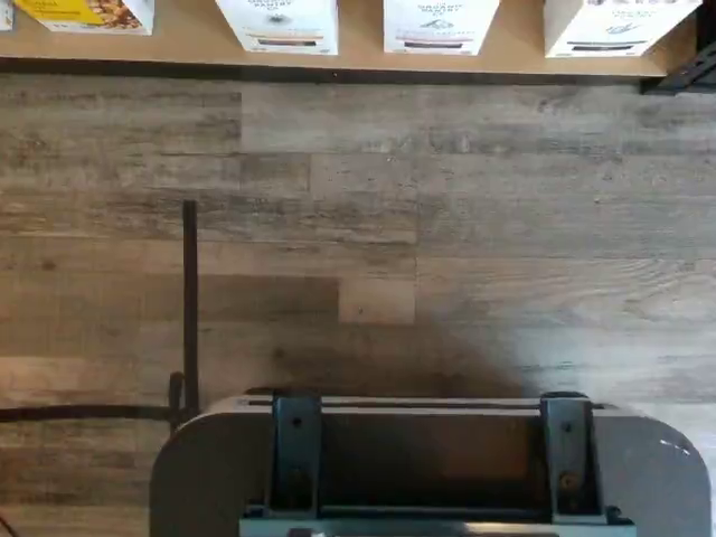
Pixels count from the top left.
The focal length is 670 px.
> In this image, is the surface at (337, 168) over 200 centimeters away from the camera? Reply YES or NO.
NO.
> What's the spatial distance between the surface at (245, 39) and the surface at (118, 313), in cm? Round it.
41 centimeters.
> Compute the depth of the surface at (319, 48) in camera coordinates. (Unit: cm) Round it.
85 centimeters.
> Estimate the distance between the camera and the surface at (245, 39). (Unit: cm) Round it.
82 centimeters.
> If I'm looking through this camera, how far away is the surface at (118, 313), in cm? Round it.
95 centimeters.
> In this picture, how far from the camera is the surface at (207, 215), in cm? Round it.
95 centimeters.
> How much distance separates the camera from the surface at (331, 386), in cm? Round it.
94 centimeters.
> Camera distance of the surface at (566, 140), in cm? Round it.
94 centimeters.
